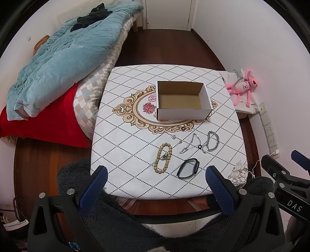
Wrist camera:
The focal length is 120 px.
Camera distance of the spot at (237, 77)? In mm, please. 807
Camera distance of the table at (124, 155)? In mm, please. 362
Camera distance of the spot at (165, 142)? In mm, please. 380
Camera distance of the spot at (135, 61)? In mm, please. 1191
Camera distance of the spot at (65, 84)? In mm, please. 353
Camera distance of the spot at (150, 54)? In mm, please. 1257
